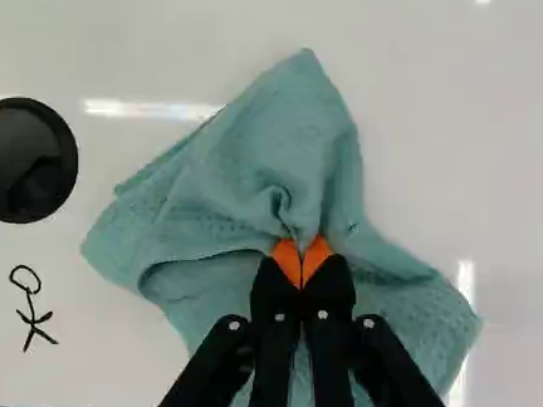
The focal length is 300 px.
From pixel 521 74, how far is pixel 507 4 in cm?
4.9

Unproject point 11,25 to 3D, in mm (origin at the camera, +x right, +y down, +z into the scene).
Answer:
(-186, -128, 225)

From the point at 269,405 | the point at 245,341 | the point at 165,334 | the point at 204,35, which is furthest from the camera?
the point at 165,334

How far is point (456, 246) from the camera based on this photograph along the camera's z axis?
0.665 feet

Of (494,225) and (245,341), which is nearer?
(245,341)

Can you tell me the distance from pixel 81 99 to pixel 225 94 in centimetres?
10.4

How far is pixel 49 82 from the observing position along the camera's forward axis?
0.225m

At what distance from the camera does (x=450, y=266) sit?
0.670 feet

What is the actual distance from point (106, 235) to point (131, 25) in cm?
14.6

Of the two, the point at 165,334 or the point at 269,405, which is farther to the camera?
the point at 165,334

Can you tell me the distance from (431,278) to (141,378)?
22.3 cm

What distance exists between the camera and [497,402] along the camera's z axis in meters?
0.208

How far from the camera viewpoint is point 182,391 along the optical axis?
0.338 feet

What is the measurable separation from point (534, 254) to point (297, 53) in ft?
0.716

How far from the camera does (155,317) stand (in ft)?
0.758

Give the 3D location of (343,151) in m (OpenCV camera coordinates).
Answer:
(0.048, -0.035, 0.194)

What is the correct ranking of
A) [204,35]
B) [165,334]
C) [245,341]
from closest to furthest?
[245,341]
[204,35]
[165,334]

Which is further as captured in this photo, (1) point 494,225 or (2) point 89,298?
(2) point 89,298

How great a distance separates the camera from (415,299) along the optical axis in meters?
0.189

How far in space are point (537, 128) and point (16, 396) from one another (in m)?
0.432

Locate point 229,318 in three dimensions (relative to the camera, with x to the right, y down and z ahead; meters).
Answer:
(-0.018, 0.048, 0.131)

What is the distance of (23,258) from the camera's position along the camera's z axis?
0.238m

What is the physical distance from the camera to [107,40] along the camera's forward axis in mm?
218
